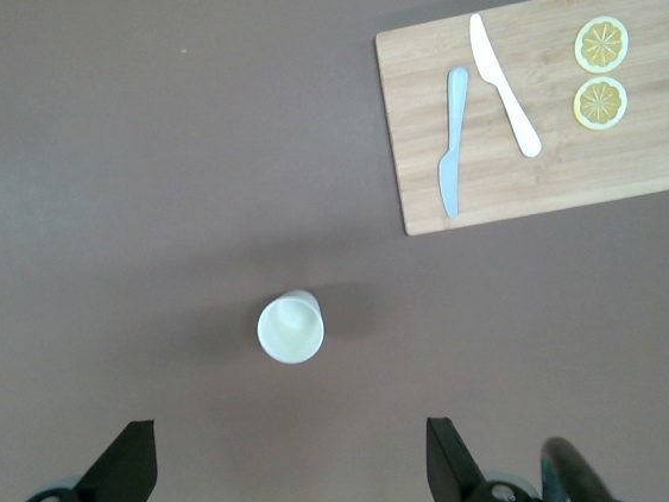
From the viewpoint of this photo, the point at (166, 67) is 0.558 meters away.
The distance from the camera to the point at (12, 383) comes out to 0.629 meters.
The point at (252, 328) lies at a distance from the point at (166, 67) of about 0.346 meters.
The point at (618, 244) appears at a camera distance of 0.578 meters.
Looking through the camera, the point at (206, 405) is about 0.626 meters away.
The distance of the point at (618, 244) from the point at (541, 364) is about 0.179 meters.
From where the picture was taken, the point at (541, 364) is about 0.605 meters away.
